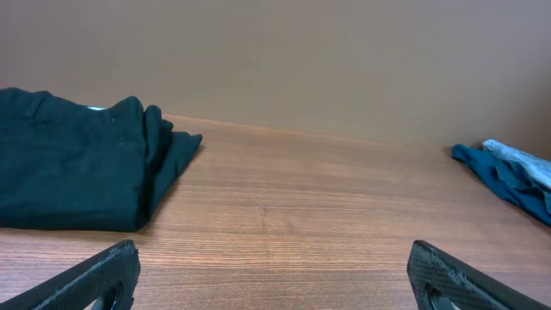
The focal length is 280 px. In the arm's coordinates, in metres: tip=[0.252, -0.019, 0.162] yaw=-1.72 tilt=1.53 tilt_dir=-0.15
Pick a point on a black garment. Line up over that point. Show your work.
Black garment: pixel (92, 163)
Going straight down, the gripper lands: below the picture
Error right in the picture ≈ -0.198 m
Error up in the picture ≈ 0.220 m
Picture right, in the arm's axes = (cos(yaw), sin(yaw)) = (cos(-1.72), sin(-1.72)) = (-0.149, -0.989)
Picture up, in the arm's axes = (-sin(yaw), cos(yaw)) = (0.989, -0.149)
Move = error right × picture right + error up × picture up = -0.198 × (-0.149, -0.989) + 0.220 × (0.989, -0.149) = (0.247, 0.163) m
Target = tip + move = (0.252, -0.019) + (0.247, 0.163) = (0.499, 0.144) m
Length of the move = √(0.247² + 0.163²) = 0.296 m
Lined up already (within 0.02 m)? 0.296 ≥ 0.02, so no
